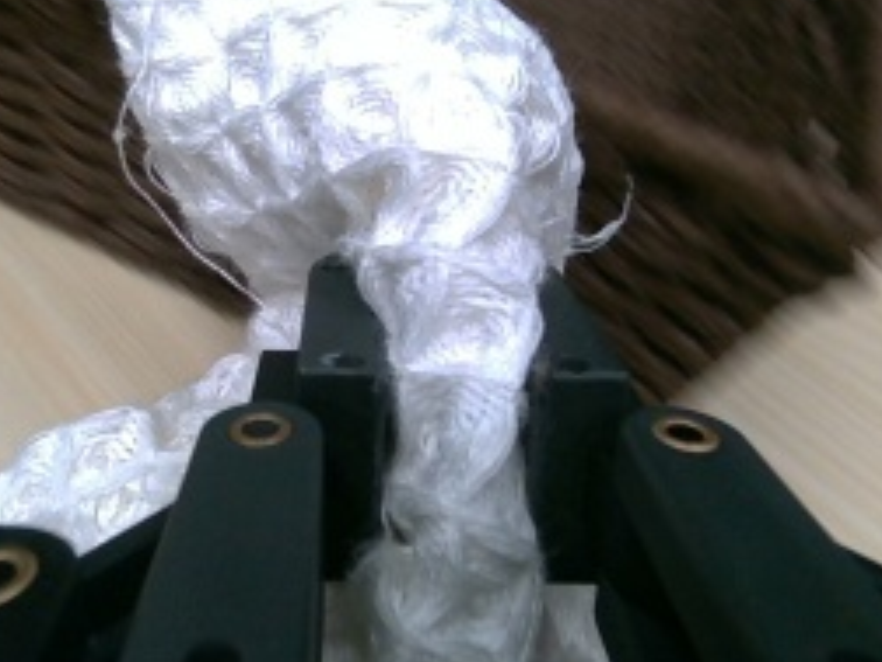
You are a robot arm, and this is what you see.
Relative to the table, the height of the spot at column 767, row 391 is 0 in.
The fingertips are 5 in off the table.
